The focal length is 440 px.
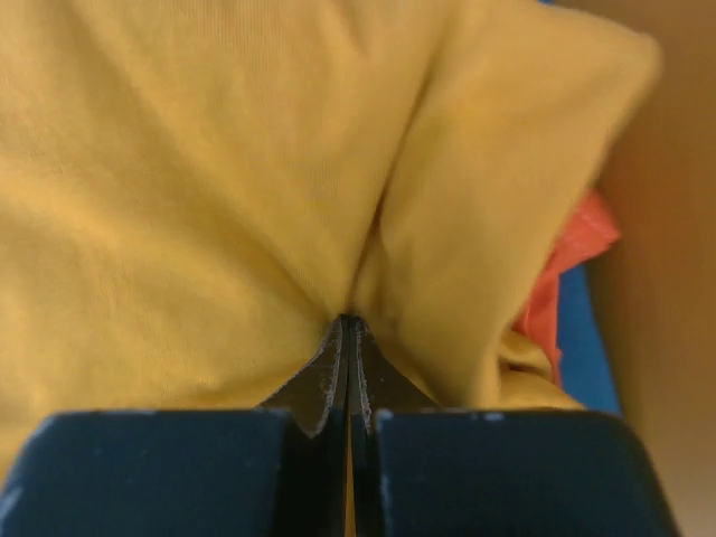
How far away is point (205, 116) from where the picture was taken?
127 millimetres

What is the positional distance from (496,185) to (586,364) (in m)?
0.081

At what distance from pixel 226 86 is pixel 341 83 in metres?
0.033

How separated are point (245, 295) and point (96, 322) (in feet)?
0.145

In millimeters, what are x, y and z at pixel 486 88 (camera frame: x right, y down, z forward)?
(37, -51, 124)

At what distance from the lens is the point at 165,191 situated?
0.130 meters

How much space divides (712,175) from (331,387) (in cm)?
11.6

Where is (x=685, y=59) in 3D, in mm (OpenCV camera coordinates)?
(89, -57, 117)

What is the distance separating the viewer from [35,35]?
120mm

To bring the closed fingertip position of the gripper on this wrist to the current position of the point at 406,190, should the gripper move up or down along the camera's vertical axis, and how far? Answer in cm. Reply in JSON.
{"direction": "up", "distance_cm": 4.5}

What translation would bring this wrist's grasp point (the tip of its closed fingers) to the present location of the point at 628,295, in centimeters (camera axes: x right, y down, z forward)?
(9.9, -1.1, 0.5)

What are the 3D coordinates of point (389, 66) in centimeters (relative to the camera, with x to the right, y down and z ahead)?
(1.0, -5.8, 12.5)

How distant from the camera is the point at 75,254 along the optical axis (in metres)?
0.128

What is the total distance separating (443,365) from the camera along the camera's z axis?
133mm

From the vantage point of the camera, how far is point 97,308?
129mm

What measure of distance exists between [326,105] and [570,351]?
0.118 meters

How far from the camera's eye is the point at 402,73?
0.126m

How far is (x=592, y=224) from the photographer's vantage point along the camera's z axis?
0.131m

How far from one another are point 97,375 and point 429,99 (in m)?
0.129

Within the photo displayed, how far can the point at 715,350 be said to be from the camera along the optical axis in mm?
131

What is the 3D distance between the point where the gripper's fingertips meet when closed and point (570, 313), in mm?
78

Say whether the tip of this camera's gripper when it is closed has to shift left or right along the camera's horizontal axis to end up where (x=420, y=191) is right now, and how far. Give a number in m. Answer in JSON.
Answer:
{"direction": "right", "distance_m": 0.021}
